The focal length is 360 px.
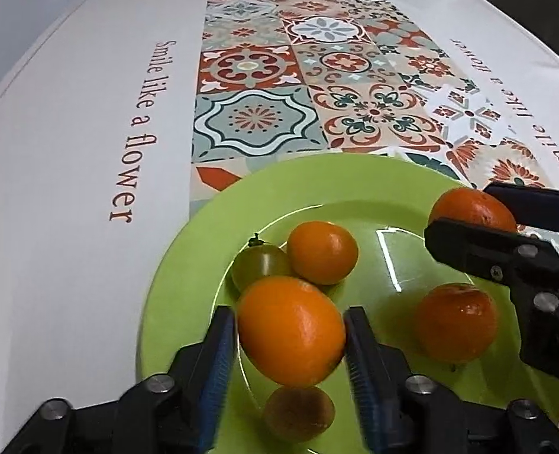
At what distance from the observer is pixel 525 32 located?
1.620 ft

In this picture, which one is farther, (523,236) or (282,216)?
(282,216)

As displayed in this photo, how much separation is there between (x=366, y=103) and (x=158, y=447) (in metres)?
0.299

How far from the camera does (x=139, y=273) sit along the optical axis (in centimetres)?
19.7

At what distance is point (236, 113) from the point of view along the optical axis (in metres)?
0.286

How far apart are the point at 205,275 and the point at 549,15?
2.518 feet

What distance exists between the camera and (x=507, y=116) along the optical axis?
0.302m

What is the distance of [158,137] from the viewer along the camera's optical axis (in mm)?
269

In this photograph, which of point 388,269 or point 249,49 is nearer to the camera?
point 388,269

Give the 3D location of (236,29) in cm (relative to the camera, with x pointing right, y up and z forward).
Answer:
(-5.4, 24.1, 39.7)

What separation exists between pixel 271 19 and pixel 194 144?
0.265m

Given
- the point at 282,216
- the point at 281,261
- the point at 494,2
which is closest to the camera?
the point at 281,261

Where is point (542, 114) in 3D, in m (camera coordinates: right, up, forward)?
(0.291, 0.125, 0.313)

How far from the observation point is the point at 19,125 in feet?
0.957

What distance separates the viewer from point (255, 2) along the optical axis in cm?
46.2

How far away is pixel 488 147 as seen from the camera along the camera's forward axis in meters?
0.268

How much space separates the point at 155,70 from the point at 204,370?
340 mm

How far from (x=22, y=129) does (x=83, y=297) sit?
22.4 cm

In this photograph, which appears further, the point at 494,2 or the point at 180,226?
the point at 494,2

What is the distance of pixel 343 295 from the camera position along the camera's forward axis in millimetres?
183

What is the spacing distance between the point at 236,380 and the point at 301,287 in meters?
0.072

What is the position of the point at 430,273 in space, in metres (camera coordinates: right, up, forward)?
(0.084, -0.026, 0.189)

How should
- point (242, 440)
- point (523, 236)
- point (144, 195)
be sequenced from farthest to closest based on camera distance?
point (144, 195) → point (242, 440) → point (523, 236)
